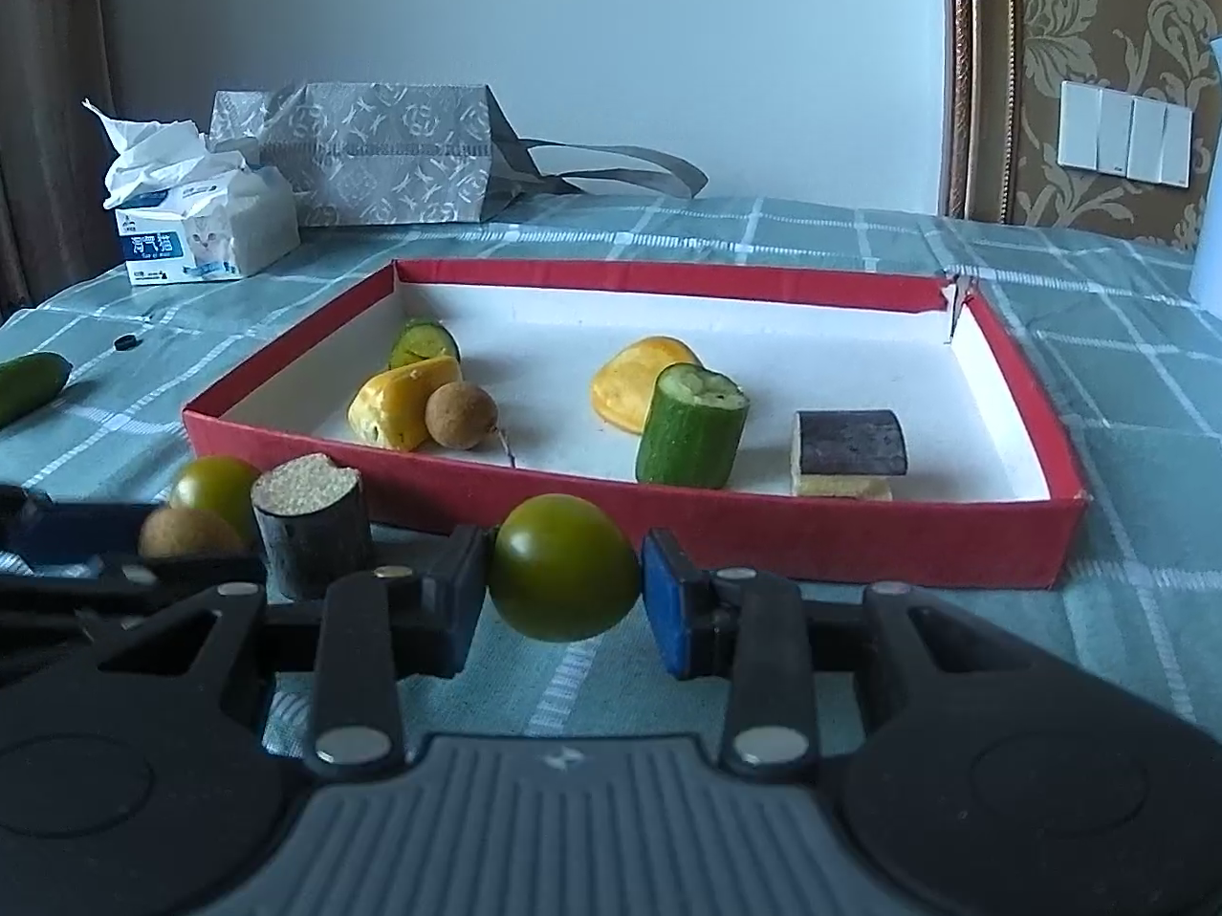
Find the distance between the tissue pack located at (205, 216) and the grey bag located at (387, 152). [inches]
6.7 inches.
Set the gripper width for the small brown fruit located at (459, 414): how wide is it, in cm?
2.7 centimetres.
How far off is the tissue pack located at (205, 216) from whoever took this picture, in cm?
48.8 centimetres.
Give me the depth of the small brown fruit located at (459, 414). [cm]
26.3 centimetres.
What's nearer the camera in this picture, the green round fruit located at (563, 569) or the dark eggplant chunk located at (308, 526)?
The green round fruit.
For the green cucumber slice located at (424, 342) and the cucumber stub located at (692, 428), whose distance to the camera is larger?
The green cucumber slice.
